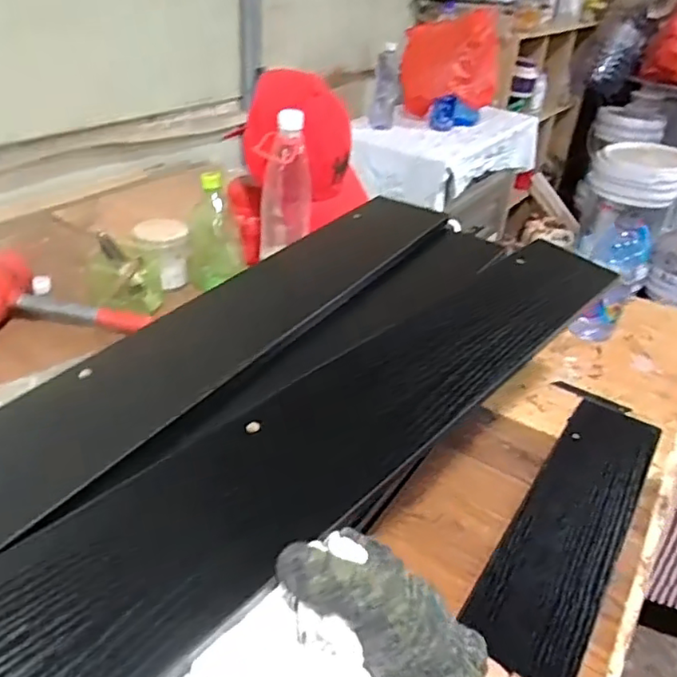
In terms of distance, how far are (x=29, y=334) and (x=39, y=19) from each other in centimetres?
67.6

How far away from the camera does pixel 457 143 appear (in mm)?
1613

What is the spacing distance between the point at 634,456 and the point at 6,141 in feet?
3.69

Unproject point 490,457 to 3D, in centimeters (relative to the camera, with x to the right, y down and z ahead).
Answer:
(17.4, 13.6, 70.5)

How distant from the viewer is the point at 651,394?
2.714 ft

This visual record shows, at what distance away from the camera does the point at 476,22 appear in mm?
1660

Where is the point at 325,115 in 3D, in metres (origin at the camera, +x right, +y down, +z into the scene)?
(-0.019, -0.319, 0.874)

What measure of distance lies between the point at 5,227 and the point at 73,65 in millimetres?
377

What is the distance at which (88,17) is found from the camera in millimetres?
1192

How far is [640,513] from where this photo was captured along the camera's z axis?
638 mm

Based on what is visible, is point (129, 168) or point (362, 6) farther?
point (362, 6)

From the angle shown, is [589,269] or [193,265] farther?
[193,265]

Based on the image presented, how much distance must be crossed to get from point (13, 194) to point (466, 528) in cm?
98.4

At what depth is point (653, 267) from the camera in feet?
7.35

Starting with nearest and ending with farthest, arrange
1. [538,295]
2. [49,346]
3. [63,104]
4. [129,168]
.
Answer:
1. [538,295]
2. [49,346]
3. [63,104]
4. [129,168]

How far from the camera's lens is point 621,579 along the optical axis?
22.63 inches

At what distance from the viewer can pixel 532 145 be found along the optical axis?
206.4cm

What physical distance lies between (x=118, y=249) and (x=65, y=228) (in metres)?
0.25

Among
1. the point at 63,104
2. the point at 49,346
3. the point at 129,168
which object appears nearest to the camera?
the point at 49,346

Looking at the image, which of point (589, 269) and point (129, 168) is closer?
point (589, 269)

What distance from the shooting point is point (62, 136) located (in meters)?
1.19

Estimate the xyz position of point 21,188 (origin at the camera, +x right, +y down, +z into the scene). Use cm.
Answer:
(-58.4, -27.8, 112.2)

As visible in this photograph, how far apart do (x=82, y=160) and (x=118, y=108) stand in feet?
0.47
